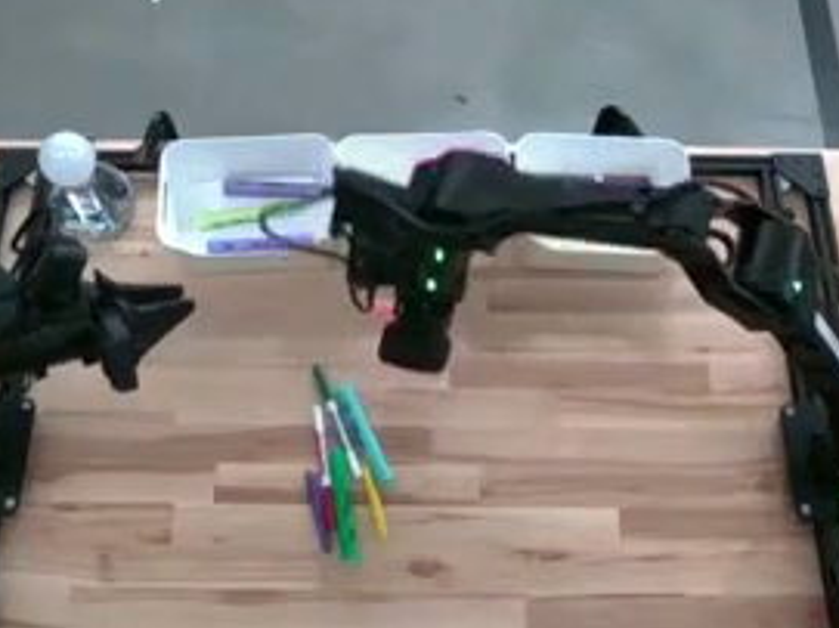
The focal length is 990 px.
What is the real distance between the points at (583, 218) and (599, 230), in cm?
1.7
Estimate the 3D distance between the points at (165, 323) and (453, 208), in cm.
27.3
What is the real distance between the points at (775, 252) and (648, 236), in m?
0.099
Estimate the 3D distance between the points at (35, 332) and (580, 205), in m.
0.452
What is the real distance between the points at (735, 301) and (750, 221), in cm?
7.8
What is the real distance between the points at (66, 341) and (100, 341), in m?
0.062
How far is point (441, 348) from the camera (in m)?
0.943
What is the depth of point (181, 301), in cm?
86.9
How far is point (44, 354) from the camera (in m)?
0.818
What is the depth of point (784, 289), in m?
0.741
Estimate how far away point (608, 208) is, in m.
0.760
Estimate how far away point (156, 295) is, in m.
0.897
